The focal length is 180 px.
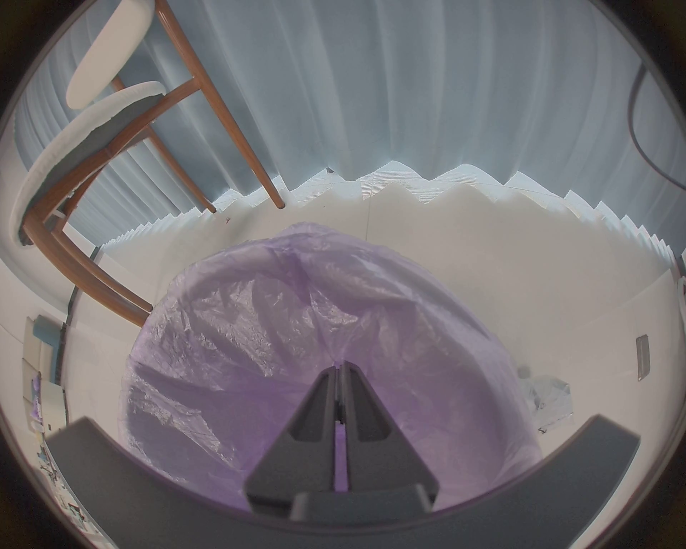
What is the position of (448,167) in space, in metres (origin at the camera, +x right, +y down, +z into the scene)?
(0.278, -0.282, 0.402)

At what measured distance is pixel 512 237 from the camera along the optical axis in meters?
0.324

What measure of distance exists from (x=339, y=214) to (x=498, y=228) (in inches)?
15.19

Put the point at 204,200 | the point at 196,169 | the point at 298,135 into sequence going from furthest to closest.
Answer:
the point at 204,200
the point at 196,169
the point at 298,135

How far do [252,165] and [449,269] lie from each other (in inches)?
19.98

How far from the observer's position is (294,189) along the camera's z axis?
0.564 m

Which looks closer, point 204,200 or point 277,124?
point 277,124

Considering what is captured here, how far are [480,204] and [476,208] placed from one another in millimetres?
24

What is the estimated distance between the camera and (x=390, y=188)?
47.2cm

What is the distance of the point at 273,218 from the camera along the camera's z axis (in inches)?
20.00

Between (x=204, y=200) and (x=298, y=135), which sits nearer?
(x=298, y=135)

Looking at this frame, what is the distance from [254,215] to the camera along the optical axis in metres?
0.538

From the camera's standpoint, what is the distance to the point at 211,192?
1.878ft

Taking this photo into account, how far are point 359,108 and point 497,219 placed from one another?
0.405m

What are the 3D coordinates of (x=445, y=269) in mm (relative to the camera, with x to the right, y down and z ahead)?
(194, -11, 324)

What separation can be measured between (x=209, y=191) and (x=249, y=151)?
1.124 ft

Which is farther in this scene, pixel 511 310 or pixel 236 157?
pixel 236 157

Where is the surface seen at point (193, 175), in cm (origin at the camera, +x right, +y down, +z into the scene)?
(-52.3, -34.7, 48.7)

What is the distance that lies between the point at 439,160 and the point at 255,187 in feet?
1.859

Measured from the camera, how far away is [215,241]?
52.2cm

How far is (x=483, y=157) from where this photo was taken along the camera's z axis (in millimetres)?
366

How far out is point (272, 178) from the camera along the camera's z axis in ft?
1.626

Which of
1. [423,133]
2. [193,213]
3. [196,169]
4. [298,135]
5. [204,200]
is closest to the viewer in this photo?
[423,133]
